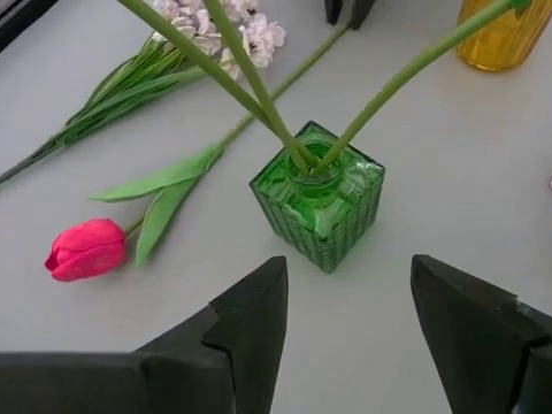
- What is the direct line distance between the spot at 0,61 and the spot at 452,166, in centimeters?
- around 40.7 centimeters
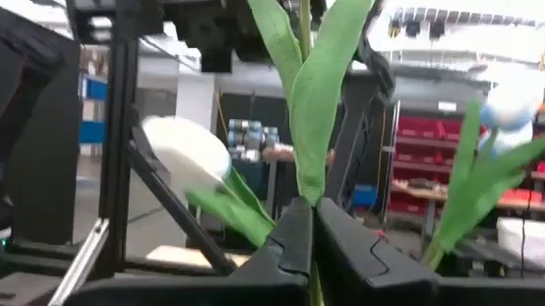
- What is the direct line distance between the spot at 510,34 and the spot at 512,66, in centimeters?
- around 38.2 centimeters
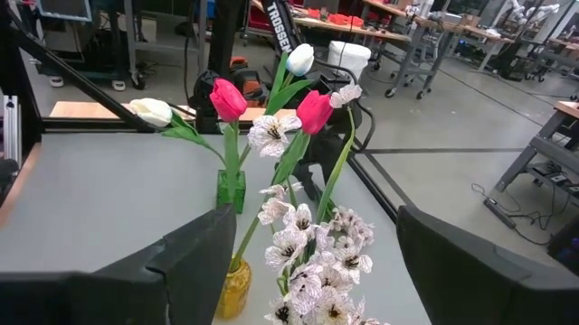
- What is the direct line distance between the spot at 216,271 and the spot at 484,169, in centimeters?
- around 327.1 centimeters
